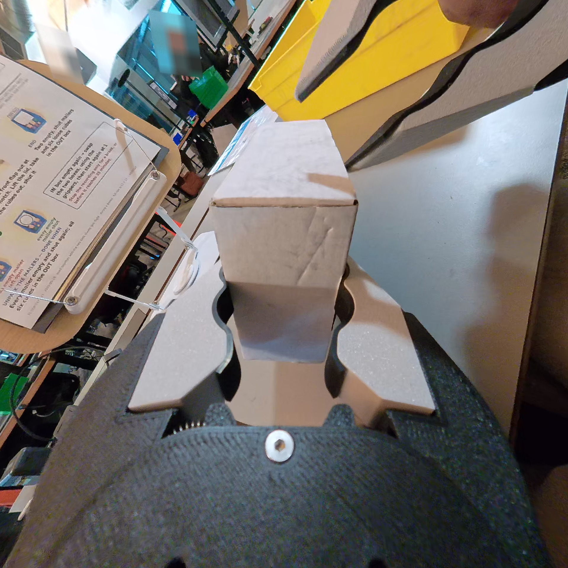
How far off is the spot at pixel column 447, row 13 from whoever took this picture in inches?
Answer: 4.9 inches
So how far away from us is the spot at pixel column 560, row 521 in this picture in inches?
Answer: 5.1 inches
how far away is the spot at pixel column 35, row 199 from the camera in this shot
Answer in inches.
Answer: 11.2 inches
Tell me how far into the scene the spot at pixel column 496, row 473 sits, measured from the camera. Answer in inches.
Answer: 2.0 inches
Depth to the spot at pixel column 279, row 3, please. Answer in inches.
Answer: 96.2 inches
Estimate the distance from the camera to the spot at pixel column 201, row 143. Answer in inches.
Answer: 172.6 inches
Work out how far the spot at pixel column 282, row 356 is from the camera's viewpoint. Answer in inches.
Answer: 5.7 inches
